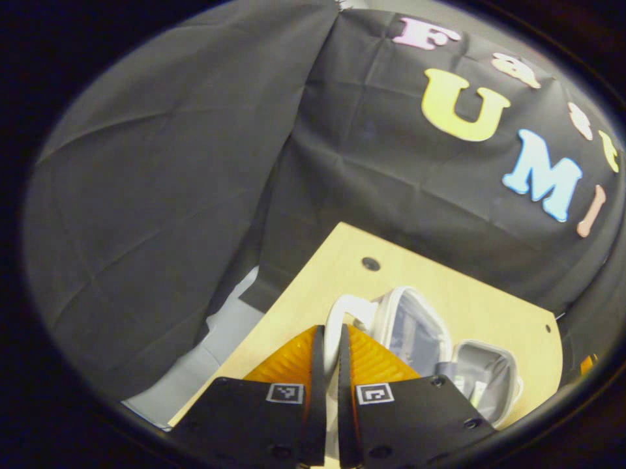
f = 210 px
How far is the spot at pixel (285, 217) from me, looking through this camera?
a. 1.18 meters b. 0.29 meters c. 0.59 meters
a
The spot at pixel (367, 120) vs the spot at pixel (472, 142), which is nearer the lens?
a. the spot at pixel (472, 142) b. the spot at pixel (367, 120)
a
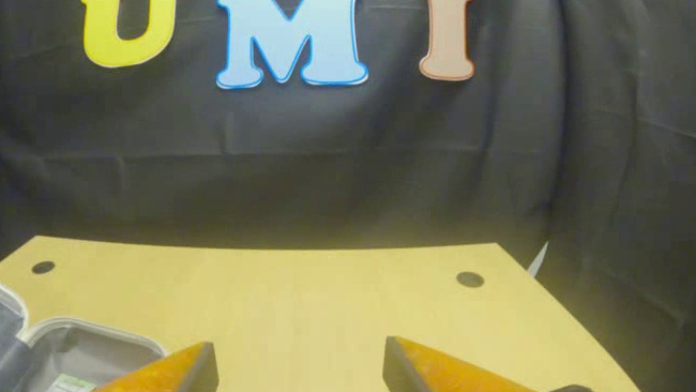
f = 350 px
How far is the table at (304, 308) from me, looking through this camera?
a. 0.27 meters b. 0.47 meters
b
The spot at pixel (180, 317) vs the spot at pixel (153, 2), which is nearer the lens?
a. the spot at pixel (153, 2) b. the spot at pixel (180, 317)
b
